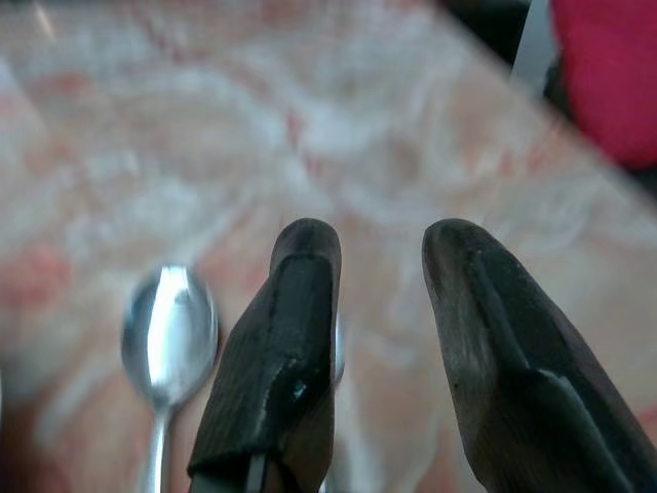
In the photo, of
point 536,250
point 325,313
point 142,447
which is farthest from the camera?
point 536,250

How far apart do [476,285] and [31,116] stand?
434 millimetres

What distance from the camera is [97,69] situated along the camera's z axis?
44.3cm

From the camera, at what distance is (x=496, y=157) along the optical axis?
26.1 centimetres

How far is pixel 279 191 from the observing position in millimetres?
253

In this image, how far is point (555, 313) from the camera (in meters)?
0.065

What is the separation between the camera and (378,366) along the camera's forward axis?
16.2cm

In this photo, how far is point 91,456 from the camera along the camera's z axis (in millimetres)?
146

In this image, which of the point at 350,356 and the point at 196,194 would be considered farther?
the point at 196,194

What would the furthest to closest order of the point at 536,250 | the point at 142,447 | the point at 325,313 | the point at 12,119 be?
the point at 12,119, the point at 536,250, the point at 142,447, the point at 325,313

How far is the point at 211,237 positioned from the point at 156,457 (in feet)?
0.376

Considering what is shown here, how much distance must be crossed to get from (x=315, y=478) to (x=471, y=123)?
0.278 metres

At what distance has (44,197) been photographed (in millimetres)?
270

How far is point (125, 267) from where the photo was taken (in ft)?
0.704

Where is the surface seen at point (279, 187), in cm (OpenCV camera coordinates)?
(-3.0, -3.4, 25.5)

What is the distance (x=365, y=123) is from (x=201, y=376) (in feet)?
0.710

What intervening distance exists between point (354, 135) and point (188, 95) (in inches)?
6.77

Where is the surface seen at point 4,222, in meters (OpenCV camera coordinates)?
(-0.199, -0.013, 0.254)

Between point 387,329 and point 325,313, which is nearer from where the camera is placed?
point 325,313

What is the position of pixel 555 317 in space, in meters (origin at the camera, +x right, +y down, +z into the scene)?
(0.035, 0.012, 0.063)

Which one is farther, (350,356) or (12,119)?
(12,119)

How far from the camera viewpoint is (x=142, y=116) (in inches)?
13.59

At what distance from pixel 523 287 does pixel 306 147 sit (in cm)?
23.7
